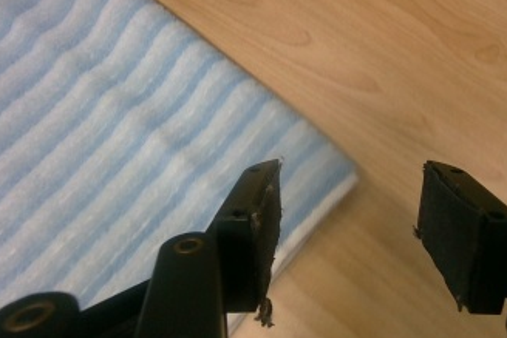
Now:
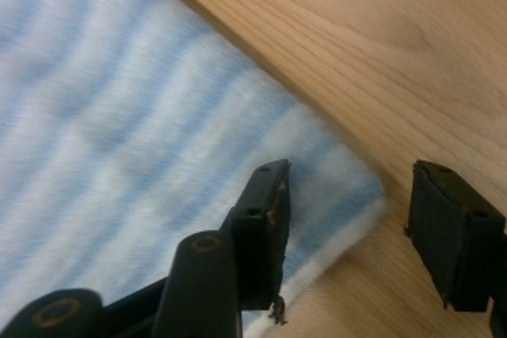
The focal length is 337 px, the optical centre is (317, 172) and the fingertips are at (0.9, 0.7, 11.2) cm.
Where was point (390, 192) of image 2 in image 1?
[362, 177]
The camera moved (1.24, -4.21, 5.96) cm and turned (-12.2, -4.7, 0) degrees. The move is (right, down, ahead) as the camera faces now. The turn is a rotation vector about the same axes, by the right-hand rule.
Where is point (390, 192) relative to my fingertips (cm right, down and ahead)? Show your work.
Match in image 1: (362, 177)
Lens distortion: small
Corrected for the turn = (362, 177) rotated by (12.2, 4.7, 0) degrees = (392, 104)
Parallax in y = 104 - 192 = -88 px
Pixels from centre = 104 - 172 = -68 px
Depth = (focal length * move down - pixels from centre * move ahead) / parallax = (337 * (-4.21) - (-68) * 5.96) / (-88) = (-1418.77 - (-405.28)) / (-88) = -1013.49 / (-88) = 11.5 cm
Right of the camera = (x - centre x) * depth / focal length = (390 - 317) * 11.5 / 337 = 2.5 cm
Down from the camera = (y - centre y) * depth / focal length = (192 - 172) * 11.5 / 337 = 0.7 cm
From the fingertips = (right, down, depth) - fingertips = (2.5, 0.7, 11.5) - (0.9, 0.7, 11.2) = (1.6, 0.0, 0.3) cm
Between the fingers? yes
